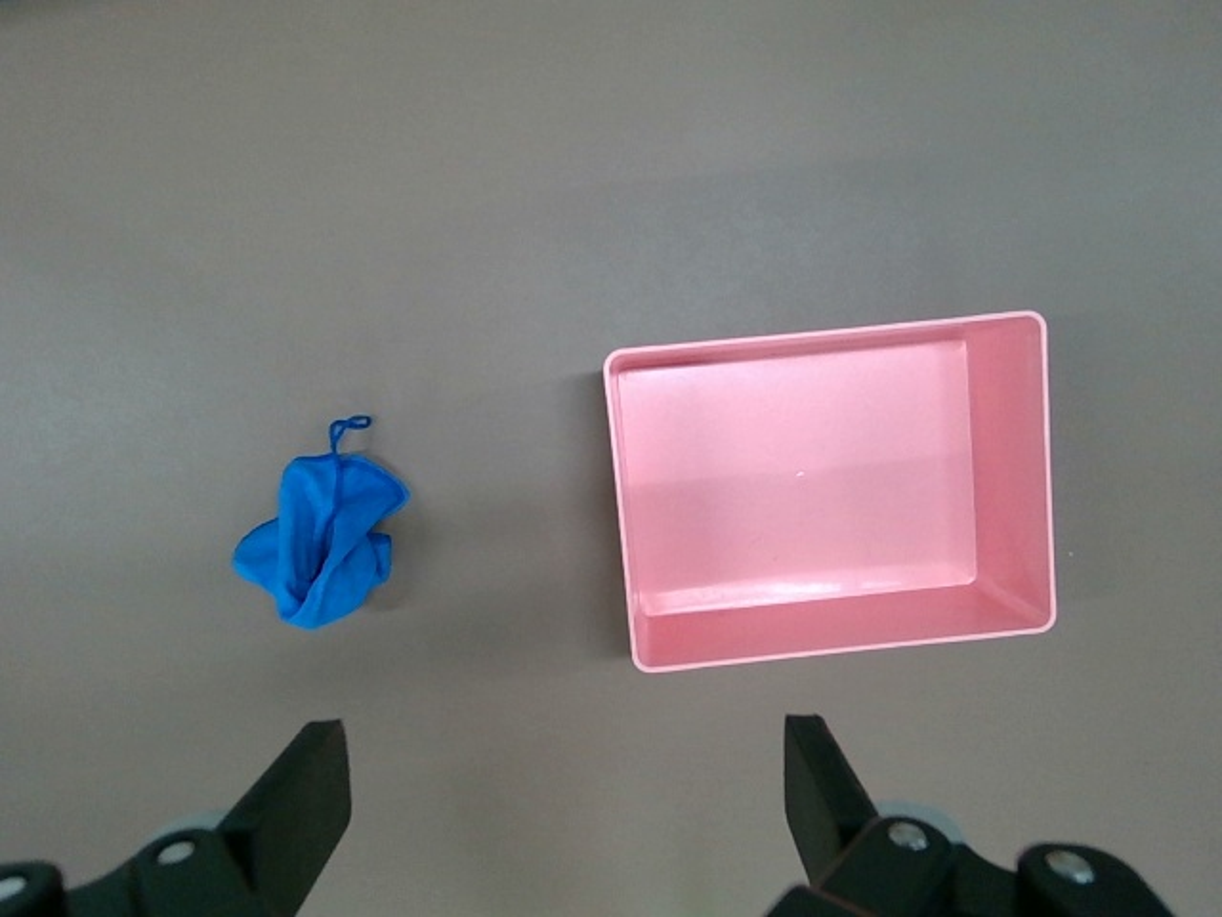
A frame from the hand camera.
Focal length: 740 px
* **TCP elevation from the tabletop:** 46.9 cm
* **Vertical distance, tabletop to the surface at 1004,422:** 4.4 cm
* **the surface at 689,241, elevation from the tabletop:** 0.0 cm
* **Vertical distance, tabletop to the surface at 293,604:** 7.6 cm
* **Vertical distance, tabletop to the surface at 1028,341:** 7.7 cm
